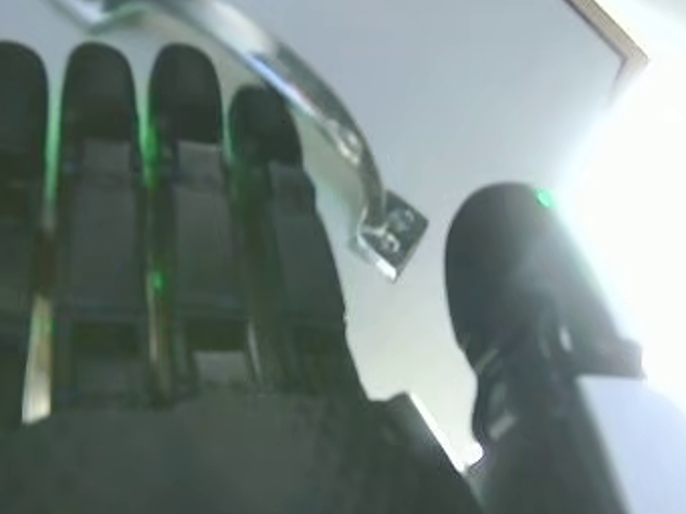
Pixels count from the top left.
Length of the straight line joining point (432,53) and point (559,57)?
1: 7.4 cm
2: 11.7 cm
3: 4.6 cm
4: 18.7 cm
1: 7.4 cm
which one is more distant point (664,51) or point (559,57)
1: point (664,51)
2: point (559,57)
1: point (664,51)
How far is point (440,136) to point (527,93)?
1: 0.8 cm
2: 5.7 cm
3: 1.6 cm
4: 3.0 cm
2: 5.7 cm
How far is point (497,95) located from point (553,115)?
1: 3.3 cm
2: 6.0 cm
3: 1.8 cm
4: 1.0 cm
1: 3.3 cm
Checking: how far is point (553,115) from my camera right now?
1: 51.7 cm
2: 32.6 cm
3: 20.5 cm
2: 32.6 cm
